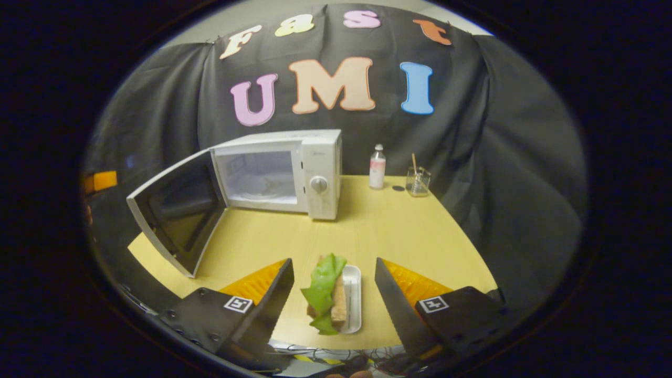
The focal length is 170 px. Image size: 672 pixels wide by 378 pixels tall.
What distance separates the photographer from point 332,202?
466 millimetres

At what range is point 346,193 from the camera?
653 millimetres

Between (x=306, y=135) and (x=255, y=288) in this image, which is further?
(x=306, y=135)

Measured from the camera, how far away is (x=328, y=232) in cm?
45.3

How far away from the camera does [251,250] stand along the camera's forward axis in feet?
1.231

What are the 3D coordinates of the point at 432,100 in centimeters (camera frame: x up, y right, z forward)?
(48.4, 43.8, 58.0)

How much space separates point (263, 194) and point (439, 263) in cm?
57.6

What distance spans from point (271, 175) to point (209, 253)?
1.113 ft

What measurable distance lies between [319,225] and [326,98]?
607 mm

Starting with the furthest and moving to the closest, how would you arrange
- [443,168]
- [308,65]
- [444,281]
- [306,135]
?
[443,168], [308,65], [306,135], [444,281]

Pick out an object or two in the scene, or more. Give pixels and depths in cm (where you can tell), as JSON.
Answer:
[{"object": "small white dish", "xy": [353, 298], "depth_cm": 25.6}, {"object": "open microwave", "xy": [294, 170], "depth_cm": 45.4}, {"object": "sandwich", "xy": [326, 294]}]

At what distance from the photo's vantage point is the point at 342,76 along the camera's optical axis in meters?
0.579

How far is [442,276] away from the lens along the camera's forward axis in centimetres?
29.0

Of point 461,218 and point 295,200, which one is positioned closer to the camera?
point 295,200

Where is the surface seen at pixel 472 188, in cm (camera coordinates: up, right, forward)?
(2.6, 76.3, 73.5)

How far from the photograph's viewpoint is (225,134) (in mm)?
722

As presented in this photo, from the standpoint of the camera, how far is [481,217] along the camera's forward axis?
2.266ft

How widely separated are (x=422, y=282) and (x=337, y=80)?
808mm
